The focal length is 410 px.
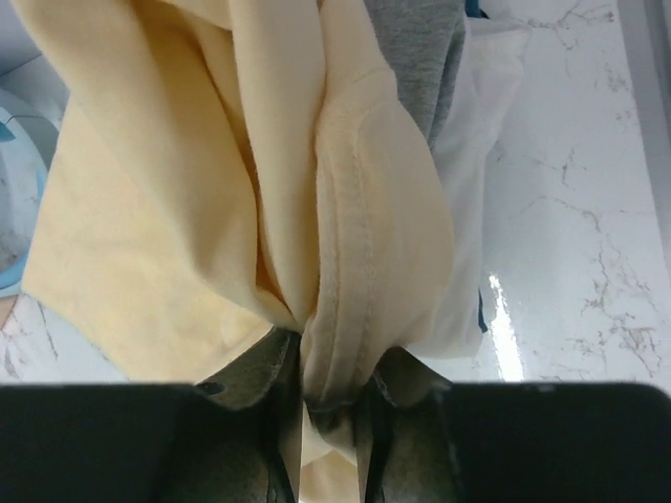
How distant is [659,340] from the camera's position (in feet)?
0.805

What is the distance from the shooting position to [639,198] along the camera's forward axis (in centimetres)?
23.9

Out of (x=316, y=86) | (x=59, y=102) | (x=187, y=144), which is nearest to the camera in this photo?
(x=316, y=86)

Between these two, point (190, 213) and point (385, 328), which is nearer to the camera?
point (385, 328)

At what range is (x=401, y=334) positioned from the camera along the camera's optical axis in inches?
3.96

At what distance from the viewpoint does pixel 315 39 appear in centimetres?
9.6

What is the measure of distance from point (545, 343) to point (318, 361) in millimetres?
225

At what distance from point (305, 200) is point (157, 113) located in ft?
0.174

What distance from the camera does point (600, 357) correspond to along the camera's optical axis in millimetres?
256

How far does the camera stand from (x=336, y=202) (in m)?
0.089

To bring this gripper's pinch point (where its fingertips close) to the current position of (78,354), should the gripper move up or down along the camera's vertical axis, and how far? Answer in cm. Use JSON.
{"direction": "down", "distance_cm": 8.0}

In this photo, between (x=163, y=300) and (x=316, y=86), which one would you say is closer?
(x=316, y=86)

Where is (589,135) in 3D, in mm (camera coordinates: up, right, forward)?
(70, 153, 242)

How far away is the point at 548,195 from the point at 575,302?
0.228ft

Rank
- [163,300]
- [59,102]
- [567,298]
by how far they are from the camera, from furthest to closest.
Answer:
[59,102] > [567,298] > [163,300]

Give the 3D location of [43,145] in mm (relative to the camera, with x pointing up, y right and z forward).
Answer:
(85, -230, 321)

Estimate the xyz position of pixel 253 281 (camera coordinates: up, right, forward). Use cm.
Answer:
(-0.8, -2.3, 11.8)

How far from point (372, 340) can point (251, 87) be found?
64 millimetres

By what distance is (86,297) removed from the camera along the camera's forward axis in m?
0.216

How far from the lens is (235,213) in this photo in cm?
12.1

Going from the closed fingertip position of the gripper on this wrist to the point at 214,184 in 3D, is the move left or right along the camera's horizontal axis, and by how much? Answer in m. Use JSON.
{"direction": "left", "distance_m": 0.033}

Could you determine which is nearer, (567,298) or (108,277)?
(108,277)

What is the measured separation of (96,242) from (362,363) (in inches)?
6.73

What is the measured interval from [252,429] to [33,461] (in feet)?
0.116

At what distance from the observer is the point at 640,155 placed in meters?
0.236

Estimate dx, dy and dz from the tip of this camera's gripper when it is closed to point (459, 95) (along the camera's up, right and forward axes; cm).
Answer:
(9.3, 6.0, 3.8)

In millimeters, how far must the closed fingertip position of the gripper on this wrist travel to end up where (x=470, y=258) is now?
91
